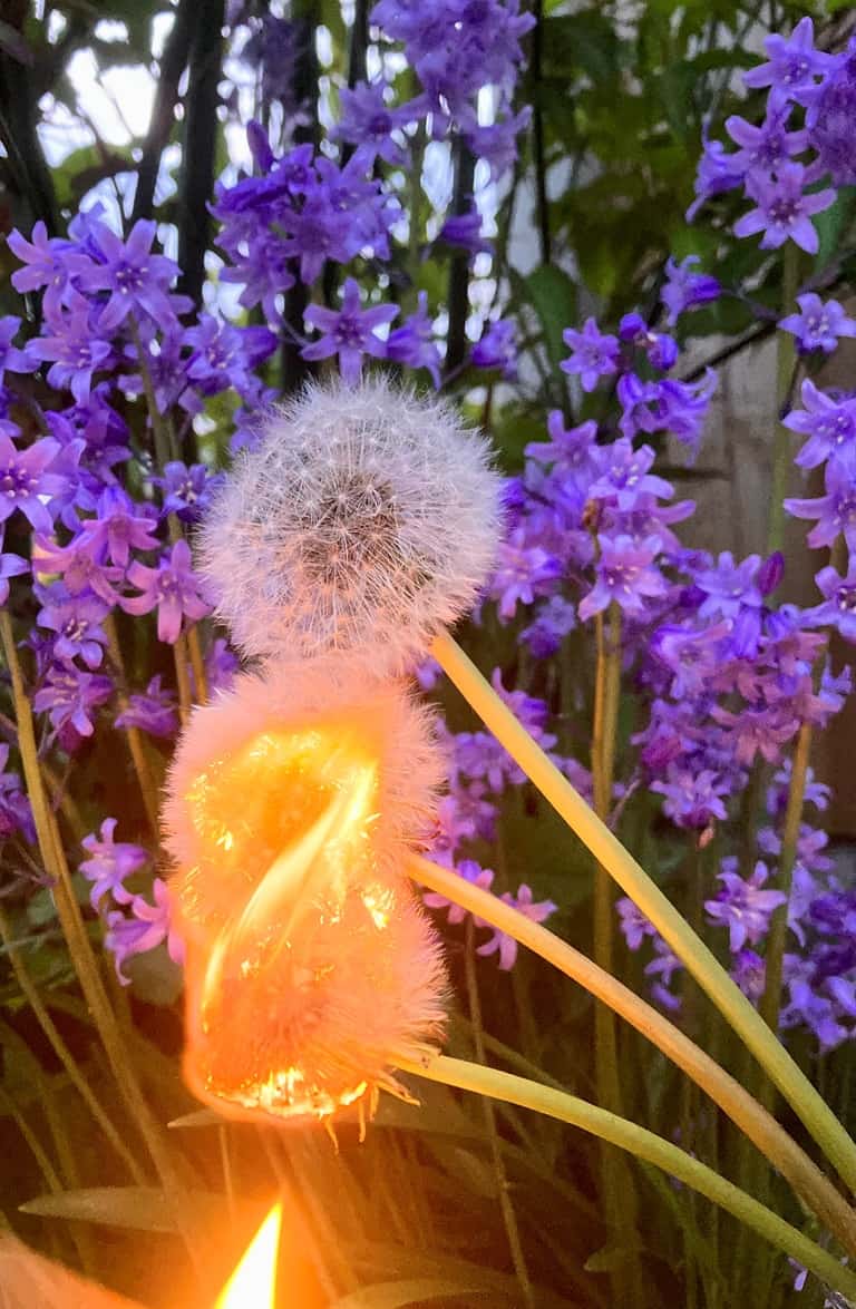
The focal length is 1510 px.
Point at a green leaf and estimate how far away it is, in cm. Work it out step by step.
Position in the image: (122, 1207)
Edge pixels: (20, 1207), (222, 1207)
Size in the image = 222 − 20 = 202 px
Actual size ≈ 4.1 cm
Distance from the camera = focal length × actual size / size in the image = 1510 × 4.1 / 202 = 30.6 cm
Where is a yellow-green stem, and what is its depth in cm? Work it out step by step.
Position in the image: (602, 944)
Edge pixels: (602, 614), (618, 1300)
Size in the image = √((618 − 602)² + (1300 − 614)²) = 686 px
Actual size ≈ 14.7 cm
Distance from the camera = focal length × actual size / size in the image = 1510 × 14.7 / 686 = 32.4 cm
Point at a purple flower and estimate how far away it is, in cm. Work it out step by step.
Position in the image: (129, 277)
Edge pixels: (105, 224), (164, 330)
Size in the image = √((164 − 105)² + (330 − 224)²) = 121 px
Actual size ≈ 2.5 cm
Distance from the camera = focal length × actual size / size in the image = 1510 × 2.5 / 121 = 31.2 cm
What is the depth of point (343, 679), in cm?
24.7
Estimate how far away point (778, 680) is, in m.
0.308
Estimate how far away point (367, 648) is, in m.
0.247
